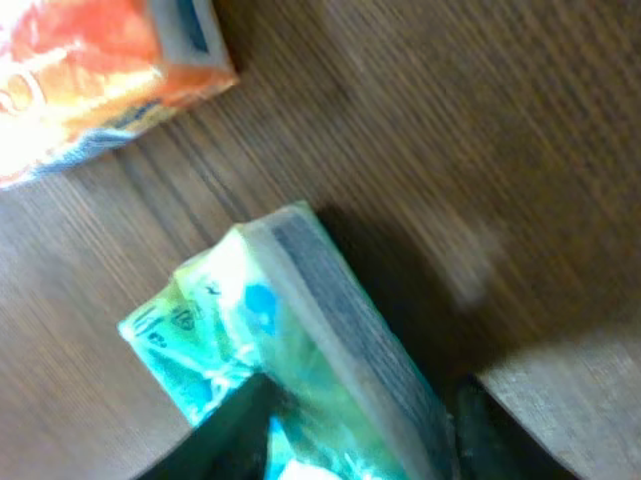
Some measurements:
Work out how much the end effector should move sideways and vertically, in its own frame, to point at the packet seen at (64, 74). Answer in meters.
0.055 m to the left, 0.066 m up.
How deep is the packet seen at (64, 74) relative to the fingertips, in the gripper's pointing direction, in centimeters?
Approximately 1.5 cm.
